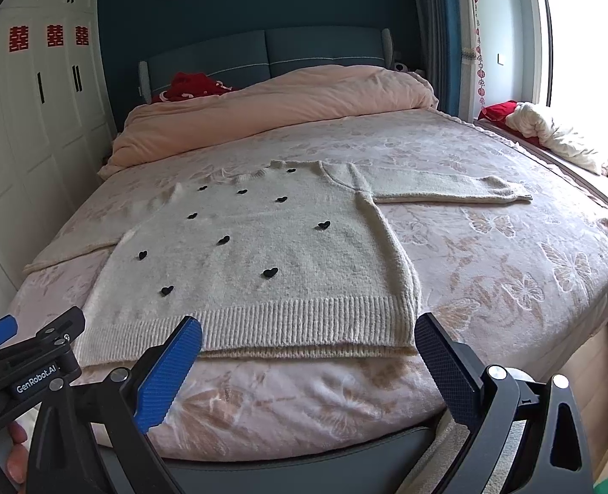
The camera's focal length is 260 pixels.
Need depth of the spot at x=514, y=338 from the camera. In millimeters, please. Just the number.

211

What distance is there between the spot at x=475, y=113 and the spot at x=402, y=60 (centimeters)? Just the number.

75.1

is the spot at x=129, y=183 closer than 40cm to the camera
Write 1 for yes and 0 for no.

0

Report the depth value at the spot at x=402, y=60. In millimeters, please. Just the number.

1676

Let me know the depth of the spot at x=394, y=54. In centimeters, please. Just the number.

163.3

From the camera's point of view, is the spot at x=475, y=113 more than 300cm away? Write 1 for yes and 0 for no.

0

